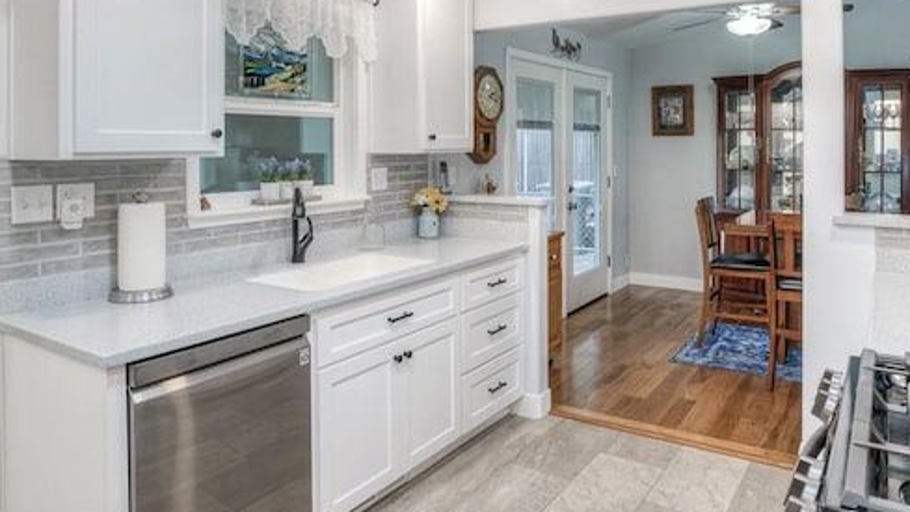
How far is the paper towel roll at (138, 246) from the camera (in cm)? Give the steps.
Edges: (141, 202), (141, 291)
Actual span ≈ 29.1 cm
Span in the image = 291 - 202 = 89 px
Focal length ≈ 660 px
Distance from the camera = focal length * actual span / span in the image = 660 * 29.1 / 89 = 215.8 cm
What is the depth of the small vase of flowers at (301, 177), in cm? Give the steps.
Edges: (305, 158), (305, 198)
Actual span ≈ 18.4 cm
Span in the image = 198 - 158 = 40 px
Distance from the camera = focal length * actual span / span in the image = 660 * 18.4 / 40 = 303.6 cm
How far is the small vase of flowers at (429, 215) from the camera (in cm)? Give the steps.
Edges: (430, 185), (430, 239)
Actual span ≈ 28.6 cm
Span in the image = 239 - 185 = 54 px
Distance from the camera = focal length * actual span / span in the image = 660 * 28.6 / 54 = 349.6 cm
